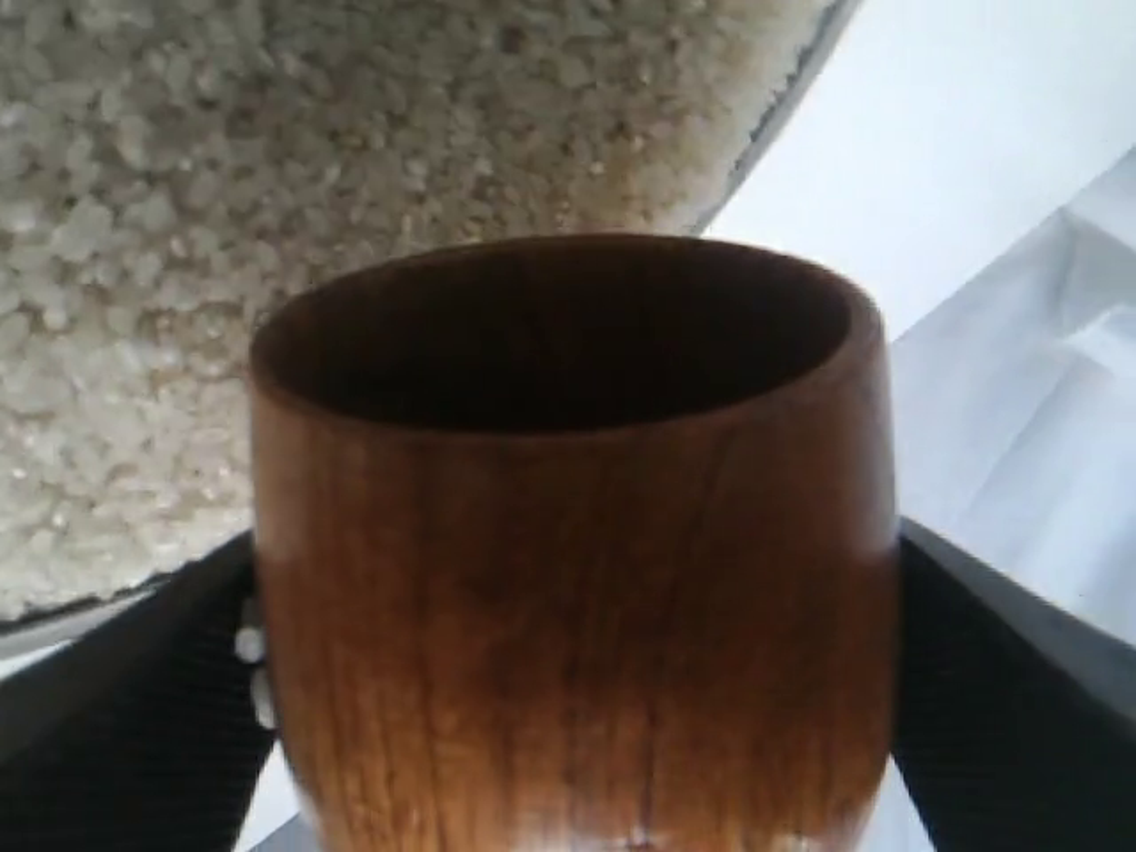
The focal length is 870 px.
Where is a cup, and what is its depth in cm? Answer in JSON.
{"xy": [568, 604], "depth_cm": 7.0}
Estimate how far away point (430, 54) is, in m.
0.11
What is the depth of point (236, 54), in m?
0.10
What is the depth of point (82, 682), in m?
0.08
